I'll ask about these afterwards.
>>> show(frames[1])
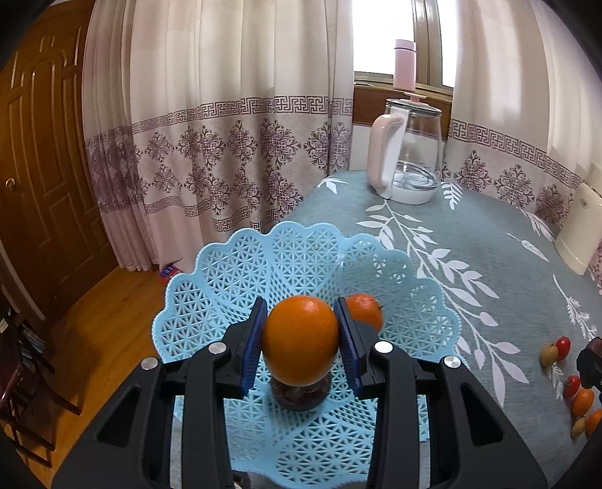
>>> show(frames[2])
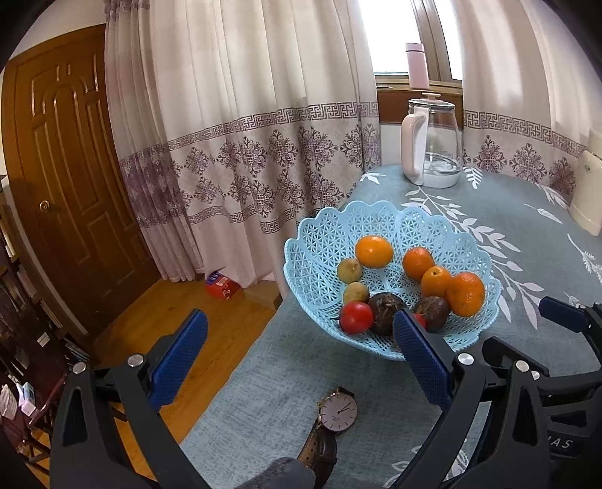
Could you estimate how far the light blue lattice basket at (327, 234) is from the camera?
Approximately 27.1 cm.
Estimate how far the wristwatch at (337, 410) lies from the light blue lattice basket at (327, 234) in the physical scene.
Estimated: 19.1 cm.
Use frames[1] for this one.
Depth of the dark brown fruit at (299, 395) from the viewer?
Estimated at 12.2 cm.
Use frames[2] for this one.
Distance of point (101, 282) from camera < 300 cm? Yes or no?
yes
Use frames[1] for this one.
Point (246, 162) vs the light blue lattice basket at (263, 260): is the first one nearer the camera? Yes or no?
no
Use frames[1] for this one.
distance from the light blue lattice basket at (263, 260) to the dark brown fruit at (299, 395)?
Straight line: 12.8 cm.
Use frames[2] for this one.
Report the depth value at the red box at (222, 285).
126.2 cm.
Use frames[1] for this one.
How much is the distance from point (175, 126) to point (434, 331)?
Straight line: 95.0 cm.
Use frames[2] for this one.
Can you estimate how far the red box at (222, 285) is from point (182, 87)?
Approximately 107.4 cm.
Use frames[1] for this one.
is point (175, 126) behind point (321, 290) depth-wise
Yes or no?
yes
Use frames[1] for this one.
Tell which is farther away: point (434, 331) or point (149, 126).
Point (149, 126) is the farther one.
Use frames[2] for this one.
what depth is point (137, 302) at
It's roughly 135.2 cm from the lens.
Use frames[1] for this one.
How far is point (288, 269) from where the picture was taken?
About 22.4 cm from the camera.
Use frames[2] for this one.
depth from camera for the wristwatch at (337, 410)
It's roughly 13.6 cm from the lens.
